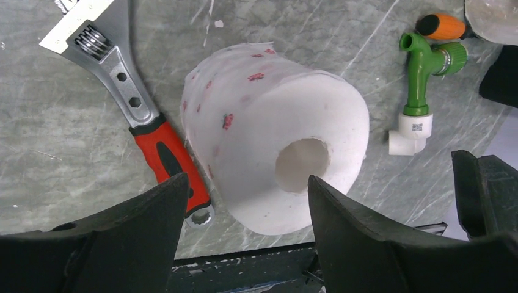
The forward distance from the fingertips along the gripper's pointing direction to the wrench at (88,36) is 83 millimetres.
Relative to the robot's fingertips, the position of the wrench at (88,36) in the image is higher.
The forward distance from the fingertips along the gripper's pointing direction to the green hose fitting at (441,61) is 192 millimetres.
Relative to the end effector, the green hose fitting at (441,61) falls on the right.
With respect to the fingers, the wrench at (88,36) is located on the left.
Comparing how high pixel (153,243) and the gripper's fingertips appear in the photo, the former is lower.
